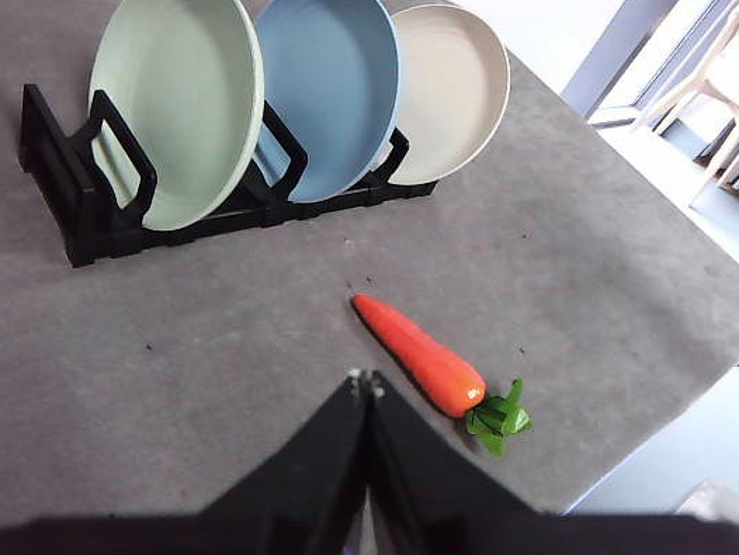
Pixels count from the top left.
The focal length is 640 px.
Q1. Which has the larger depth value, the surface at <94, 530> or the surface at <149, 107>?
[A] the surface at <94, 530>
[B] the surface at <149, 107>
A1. [B] the surface at <149, 107>

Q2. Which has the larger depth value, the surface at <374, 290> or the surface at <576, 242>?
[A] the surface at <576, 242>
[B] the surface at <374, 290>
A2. [A] the surface at <576, 242>

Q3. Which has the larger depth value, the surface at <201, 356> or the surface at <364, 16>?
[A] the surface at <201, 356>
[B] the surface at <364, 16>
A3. [B] the surface at <364, 16>

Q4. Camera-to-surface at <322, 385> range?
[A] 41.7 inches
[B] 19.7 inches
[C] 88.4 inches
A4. [B] 19.7 inches

